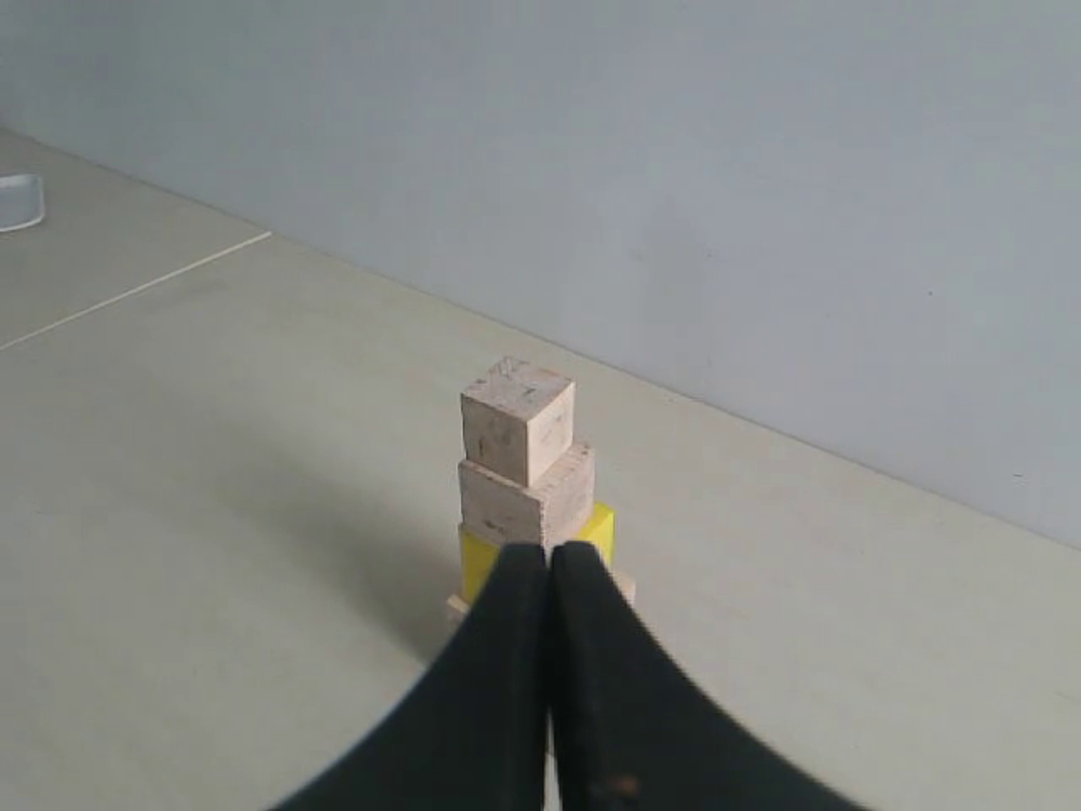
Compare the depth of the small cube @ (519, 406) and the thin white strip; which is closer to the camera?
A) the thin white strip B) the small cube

B) the small cube

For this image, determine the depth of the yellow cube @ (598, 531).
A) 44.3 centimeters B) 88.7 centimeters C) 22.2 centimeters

A) 44.3 centimeters

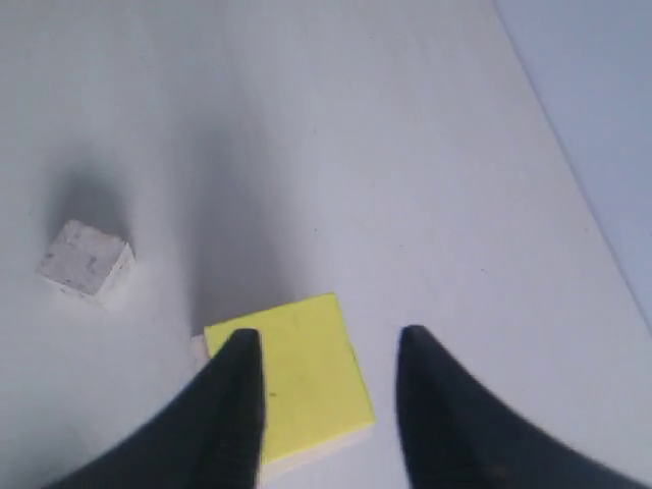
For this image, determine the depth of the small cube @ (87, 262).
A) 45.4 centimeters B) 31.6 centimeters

B) 31.6 centimeters

